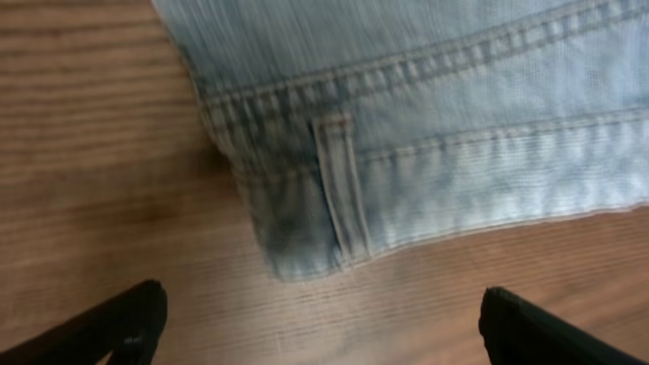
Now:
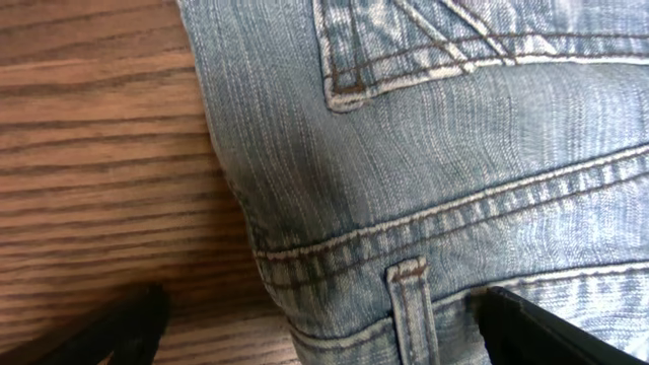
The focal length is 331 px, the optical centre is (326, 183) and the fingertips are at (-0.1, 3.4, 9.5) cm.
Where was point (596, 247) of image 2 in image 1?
[508, 111]
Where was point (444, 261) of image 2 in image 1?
[369, 117]
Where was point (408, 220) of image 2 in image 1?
[332, 75]
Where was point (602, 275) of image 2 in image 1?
[514, 137]
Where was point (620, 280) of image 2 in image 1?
[528, 141]
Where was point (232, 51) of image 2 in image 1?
out of view
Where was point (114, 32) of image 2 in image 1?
out of view
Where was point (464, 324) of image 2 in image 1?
[390, 180]
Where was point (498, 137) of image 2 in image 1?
[421, 6]
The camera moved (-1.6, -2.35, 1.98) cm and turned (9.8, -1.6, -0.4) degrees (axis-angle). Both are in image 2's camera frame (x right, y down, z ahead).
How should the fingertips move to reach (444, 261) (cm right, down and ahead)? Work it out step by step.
Same point in image 1: (369, 117)
Lens distortion: small
Corrected for the turn = (369, 117) rotated by (-9.8, 1.6, 0.4) degrees = (378, 175)
Disparity in y = 175 - 261 = -86 px
Pixels from centre = 175 - 183 = -8 px
Depth = (focal length × move down - pixels from centre × move ahead) / disparity = (331 × (-2.35) - (-8) × 1.98) / (-86) = (-777.85 - (-15.84)) / (-86) = -762.01 / (-86) = 8.9 cm
Right of the camera = (x - centre x) × depth / focal length = (444 - 326) × 8.9 / 331 = 3.2 cm
Down from the camera = (y - centre y) × depth / focal length = (261 - 183) × 8.9 / 331 = 2.1 cm
Offset = (right, down, depth) - fingertips = (3.2, 2.1, 8.9) - (-0.1, 3.4, 9.5) = (3.3, -1.3, -0.6) cm
Between the fingers? maybe
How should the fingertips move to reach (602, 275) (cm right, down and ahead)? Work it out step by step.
Same point in image 1: (514, 137)
Lens distortion: small
Corrected for the turn = (514, 137) rotated by (-9.8, 1.6, 0.4) degrees = (525, 195)
Disparity in y = 195 - 275 = -80 px
Pixels from centre = 195 - 183 = 12 px
Depth = (focal length × move down - pixels from centre × move ahead) / disparity = (331 × (-2.35) - 12 × 1.98) / (-80) = (-777.85 - 23.76) / (-80) = -801.61 / (-80) = 10.0 cm
Right of the camera ≈ 8.5 cm
Down from the camera ≈ 2.8 cm
Offset = (right, down, depth) - fingertips = (8.5, 2.8, 10.0) - (-0.1, 3.4, 9.5) = (8.6, -0.6, 0.5) cm
Between the fingers? no
